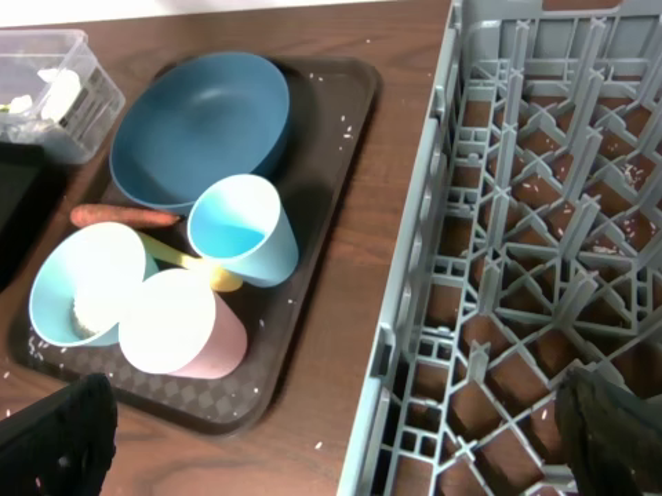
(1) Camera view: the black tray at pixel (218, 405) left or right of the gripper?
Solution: The black tray at pixel (218, 405)? left.
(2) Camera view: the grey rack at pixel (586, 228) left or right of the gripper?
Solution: The grey rack at pixel (586, 228)? right.
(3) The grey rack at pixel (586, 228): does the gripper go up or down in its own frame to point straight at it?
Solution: Move down.
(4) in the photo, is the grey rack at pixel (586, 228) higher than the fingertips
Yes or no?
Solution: Yes.
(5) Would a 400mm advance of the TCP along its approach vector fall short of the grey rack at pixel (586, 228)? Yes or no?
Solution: No
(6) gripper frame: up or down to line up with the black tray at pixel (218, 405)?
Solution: Go down.
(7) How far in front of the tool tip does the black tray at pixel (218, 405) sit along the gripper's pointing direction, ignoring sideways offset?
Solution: Still 20.7cm.
